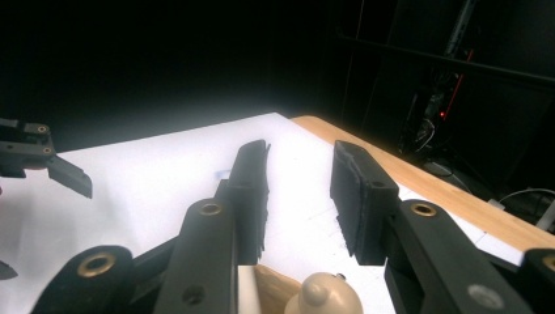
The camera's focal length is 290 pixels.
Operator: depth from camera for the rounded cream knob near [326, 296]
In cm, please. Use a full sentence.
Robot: The rounded cream knob near [326, 296] has a depth from the camera of 11.4 cm.
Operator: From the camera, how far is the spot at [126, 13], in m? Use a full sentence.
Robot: The spot at [126, 13] has a depth from the camera of 0.712 m.
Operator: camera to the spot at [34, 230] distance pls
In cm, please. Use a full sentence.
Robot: The spot at [34, 230] has a depth from the camera of 26.6 cm.
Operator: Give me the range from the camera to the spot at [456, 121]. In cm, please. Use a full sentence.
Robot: The camera sees the spot at [456, 121] at a depth of 170.8 cm.
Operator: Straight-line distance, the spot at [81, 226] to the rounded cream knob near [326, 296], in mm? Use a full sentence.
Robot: The Euclidean distance from the spot at [81, 226] to the rounded cream knob near [326, 296] measures 264 mm.
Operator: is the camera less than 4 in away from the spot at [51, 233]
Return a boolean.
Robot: False
